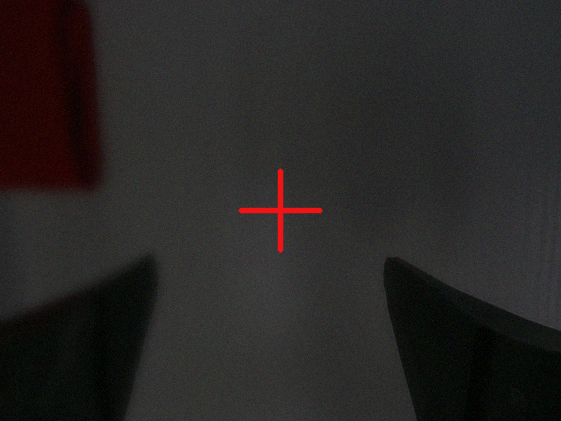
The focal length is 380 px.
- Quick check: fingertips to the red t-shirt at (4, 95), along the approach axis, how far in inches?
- about 10.5in
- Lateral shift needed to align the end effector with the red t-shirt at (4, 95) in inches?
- 11.1in to the left
